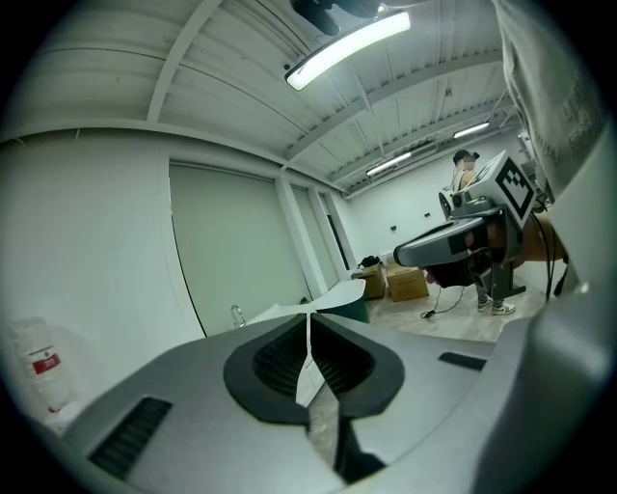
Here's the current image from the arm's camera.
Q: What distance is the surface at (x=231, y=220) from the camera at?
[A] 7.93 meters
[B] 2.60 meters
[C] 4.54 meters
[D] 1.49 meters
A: [D]
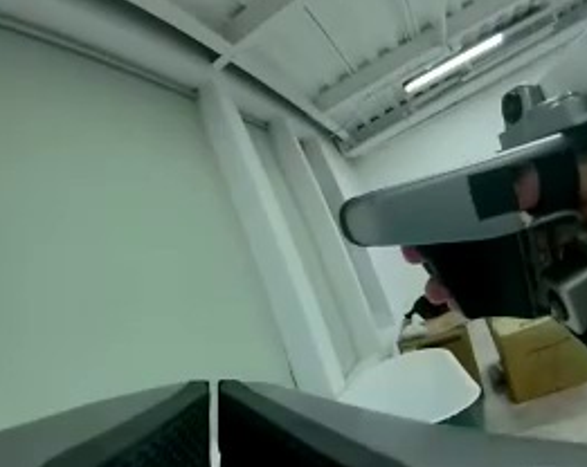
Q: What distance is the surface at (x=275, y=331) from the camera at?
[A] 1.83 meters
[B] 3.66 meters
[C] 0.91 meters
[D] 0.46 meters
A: [A]
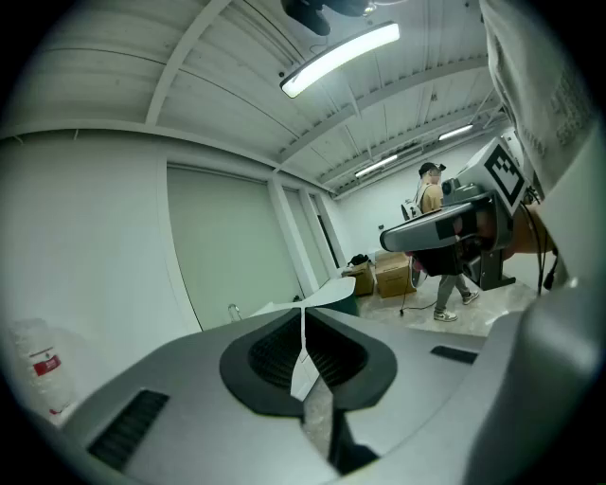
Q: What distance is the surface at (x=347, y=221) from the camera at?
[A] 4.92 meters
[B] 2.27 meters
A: [A]
